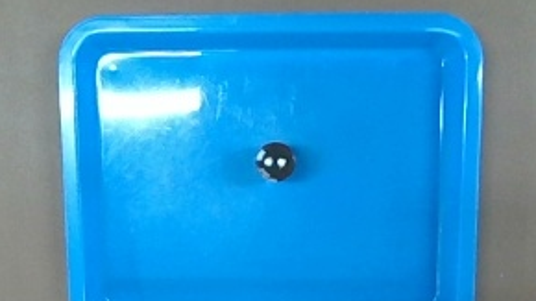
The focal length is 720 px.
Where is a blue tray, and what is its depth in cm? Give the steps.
Position in the image: (194, 248)
Endpoints: (63, 178), (477, 178)
Span in pixels = 477 - 63 = 414 px
Actual span ≈ 33.5 cm
Distance from the camera = focal length · actual span / span in pixels = 720 · 33.5 / 414 = 58.3 cm
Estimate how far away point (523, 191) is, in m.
0.603
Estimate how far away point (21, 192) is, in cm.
60.8
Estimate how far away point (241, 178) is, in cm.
60.4
